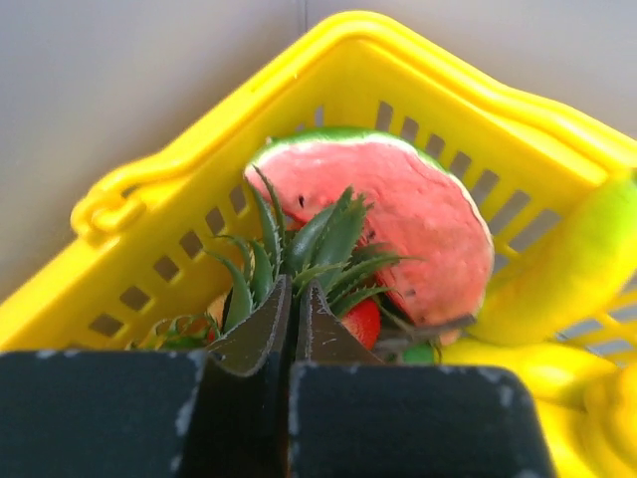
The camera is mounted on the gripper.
Looking through the camera, pixel column 437, row 247 is about 0.189 m away.
Looking through the camera, pixel column 555, row 278 is about 0.163 m away.
Looking through the camera, pixel column 593, row 173 is about 0.140 m away.
Looking through the camera, pixel column 589, row 343 is about 0.221 m away.
